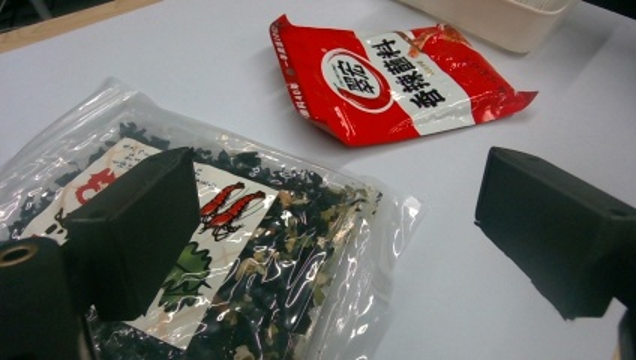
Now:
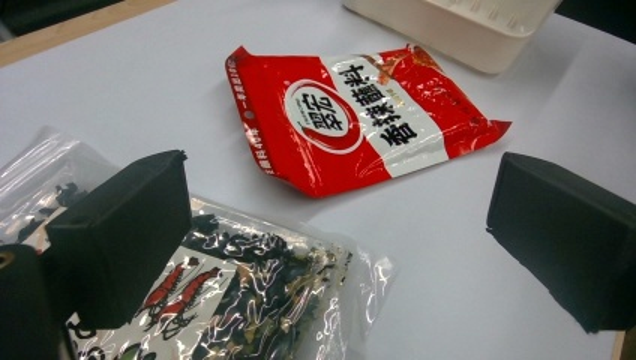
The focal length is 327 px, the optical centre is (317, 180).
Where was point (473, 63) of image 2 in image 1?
[501, 42]
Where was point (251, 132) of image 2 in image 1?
[292, 86]
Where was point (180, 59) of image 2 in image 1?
[226, 29]
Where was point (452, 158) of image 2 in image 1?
[478, 122]
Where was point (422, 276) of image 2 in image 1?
[447, 219]
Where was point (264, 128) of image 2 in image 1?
[304, 85]
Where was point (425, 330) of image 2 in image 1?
[449, 264]
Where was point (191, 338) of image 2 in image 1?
[239, 241]
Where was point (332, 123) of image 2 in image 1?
[364, 87]
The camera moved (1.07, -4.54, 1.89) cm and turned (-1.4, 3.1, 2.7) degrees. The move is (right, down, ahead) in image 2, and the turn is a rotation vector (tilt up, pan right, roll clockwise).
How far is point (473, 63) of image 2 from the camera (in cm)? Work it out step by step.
In image 1: (501, 42)
Lens distortion: small
Corrected for the turn = (501, 42) rotated by (1.4, -3.1, -2.7) degrees = (474, 28)
Shift in y = 28 - 63 = -35 px
Pixels from centre = 28 - 180 = -152 px
Depth = (focal length * move down - pixels from centre * move ahead) / shift = (327 * (-4.54) - (-152) * 1.89) / (-35) = (-1484.58 - (-287.28)) / (-35) = -1197.3 / (-35) = 34.2 cm
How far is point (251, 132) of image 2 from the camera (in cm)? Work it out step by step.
In image 1: (292, 86)
Lens distortion: small
Corrected for the turn = (292, 86) rotated by (1.4, -3.1, -2.7) degrees = (269, 78)
Shift in y = 78 - 132 = -54 px
Pixels from centre = 78 - 180 = -102 px
Depth = (focal length * move down - pixels from centre * move ahead) / shift = (327 * (-4.54) - (-102) * 1.89) / (-54) = (-1484.58 - (-192.78)) / (-54) = -1291.8 / (-54) = 23.9 cm
